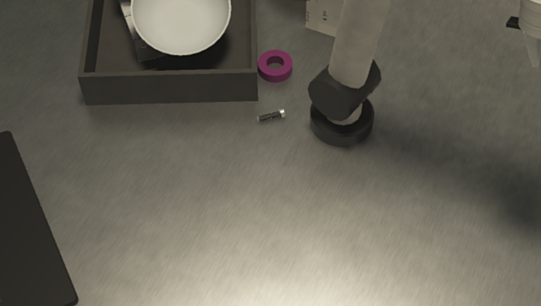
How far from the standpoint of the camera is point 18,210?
132.5 centimetres

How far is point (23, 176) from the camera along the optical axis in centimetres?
136.3

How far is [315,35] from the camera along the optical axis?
1.558 meters

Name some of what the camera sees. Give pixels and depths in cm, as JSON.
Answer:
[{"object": "bowl", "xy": [180, 11], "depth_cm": 149.9}, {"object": "bolt", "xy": [272, 115], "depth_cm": 143.4}]

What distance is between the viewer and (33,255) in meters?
1.278

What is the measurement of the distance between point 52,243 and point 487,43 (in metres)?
0.847

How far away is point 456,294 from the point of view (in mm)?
1244

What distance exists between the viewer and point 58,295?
4.060 ft

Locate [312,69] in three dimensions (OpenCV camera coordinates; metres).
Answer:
(0.075, -0.150, 1.509)

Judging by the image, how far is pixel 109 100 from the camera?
1.455 meters

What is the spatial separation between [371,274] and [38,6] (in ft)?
2.722

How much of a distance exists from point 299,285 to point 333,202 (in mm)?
158

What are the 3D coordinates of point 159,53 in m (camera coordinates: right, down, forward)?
(-0.201, -0.180, 1.521)

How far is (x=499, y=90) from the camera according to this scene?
1476mm
